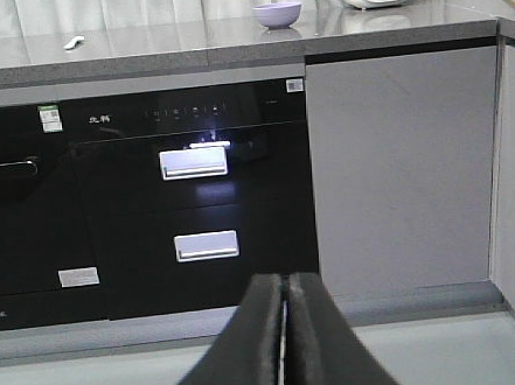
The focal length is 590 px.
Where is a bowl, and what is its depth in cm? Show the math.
Location: (276, 15)
Opposite edges: (255, 18), (299, 13)
Apparent size = sqrt((299 - 255)^2 + (18 - 13)^2) = 44 px
Physical size ≈ 11.7 cm
Depth = focal length * physical size / apparent size = 590 * 11.7 / 44 = 156.9 cm
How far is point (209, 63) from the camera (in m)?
1.37
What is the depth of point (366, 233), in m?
1.57
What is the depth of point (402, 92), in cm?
142.7
